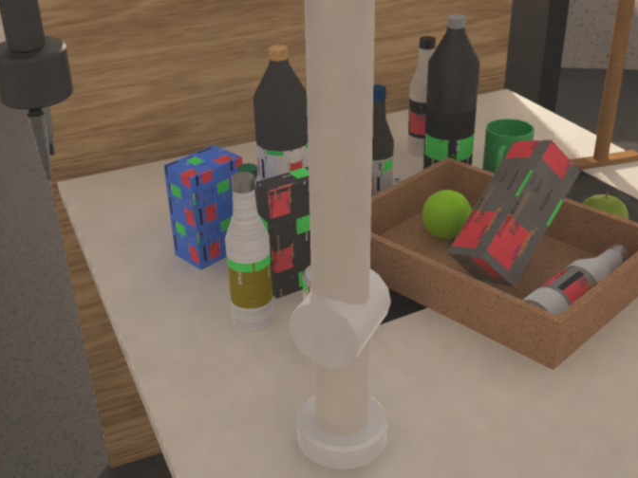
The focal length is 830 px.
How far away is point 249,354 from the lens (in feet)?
3.71

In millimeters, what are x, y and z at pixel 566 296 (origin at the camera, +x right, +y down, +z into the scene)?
(333, 78, 1137)

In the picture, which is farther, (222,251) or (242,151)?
(242,151)

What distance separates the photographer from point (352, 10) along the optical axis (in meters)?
0.70

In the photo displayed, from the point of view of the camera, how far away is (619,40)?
1477 millimetres

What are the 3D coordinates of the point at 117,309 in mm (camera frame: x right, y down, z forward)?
(-302, 106, 1228)

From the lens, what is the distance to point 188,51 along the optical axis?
1623 mm

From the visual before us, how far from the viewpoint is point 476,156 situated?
5.423 ft

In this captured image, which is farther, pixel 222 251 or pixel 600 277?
pixel 222 251

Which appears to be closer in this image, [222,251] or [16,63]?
[16,63]

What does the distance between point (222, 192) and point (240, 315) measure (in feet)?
0.73

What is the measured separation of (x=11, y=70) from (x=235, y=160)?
457mm

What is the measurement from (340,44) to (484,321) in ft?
1.83

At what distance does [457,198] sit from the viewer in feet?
4.38

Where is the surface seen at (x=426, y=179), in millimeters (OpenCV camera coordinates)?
(185, -102, 1436)

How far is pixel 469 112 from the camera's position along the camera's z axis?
1452 mm

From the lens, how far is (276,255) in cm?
120.6

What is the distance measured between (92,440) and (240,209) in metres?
1.26

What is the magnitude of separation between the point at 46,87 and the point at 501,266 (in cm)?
64.0

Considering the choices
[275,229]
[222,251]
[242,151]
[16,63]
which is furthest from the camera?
[242,151]

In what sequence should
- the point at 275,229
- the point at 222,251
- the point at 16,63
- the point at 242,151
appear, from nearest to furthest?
the point at 16,63, the point at 275,229, the point at 222,251, the point at 242,151

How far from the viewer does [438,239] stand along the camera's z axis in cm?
137.7

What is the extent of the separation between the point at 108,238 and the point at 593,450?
0.84 m
